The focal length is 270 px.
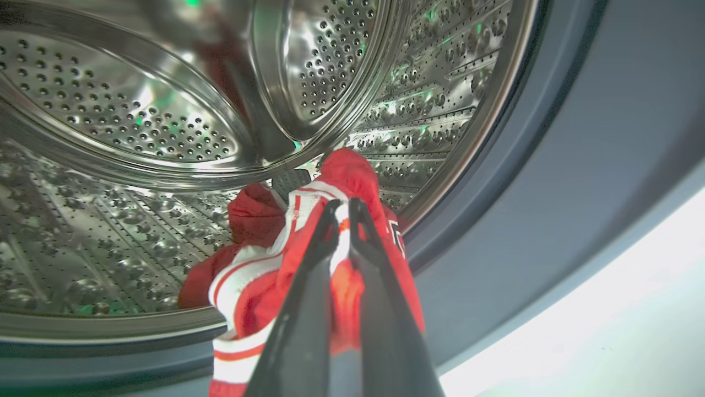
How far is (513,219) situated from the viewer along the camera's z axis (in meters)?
0.16

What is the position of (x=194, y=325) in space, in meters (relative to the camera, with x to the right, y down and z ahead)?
(-0.113, 0.098, 0.195)

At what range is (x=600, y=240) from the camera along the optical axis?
0.402 feet

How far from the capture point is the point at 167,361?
16.8 centimetres

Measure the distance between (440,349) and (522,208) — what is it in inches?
3.95

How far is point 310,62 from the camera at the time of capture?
1.280 ft

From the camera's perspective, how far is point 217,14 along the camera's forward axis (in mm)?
320

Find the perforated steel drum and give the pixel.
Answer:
(137, 138)

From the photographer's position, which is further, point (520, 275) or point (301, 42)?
point (301, 42)

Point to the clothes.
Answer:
(259, 276)

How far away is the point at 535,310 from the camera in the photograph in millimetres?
146

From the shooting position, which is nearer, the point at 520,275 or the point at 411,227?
the point at 520,275

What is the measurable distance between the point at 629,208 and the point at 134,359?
273 millimetres

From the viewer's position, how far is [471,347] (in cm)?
15.9

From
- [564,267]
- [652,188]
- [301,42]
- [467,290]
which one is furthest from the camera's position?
[301,42]

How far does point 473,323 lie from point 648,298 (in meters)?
0.12

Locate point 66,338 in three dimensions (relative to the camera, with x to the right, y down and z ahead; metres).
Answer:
(-0.158, 0.083, 0.143)

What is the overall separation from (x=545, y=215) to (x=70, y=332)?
0.902ft

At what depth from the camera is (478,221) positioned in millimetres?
183
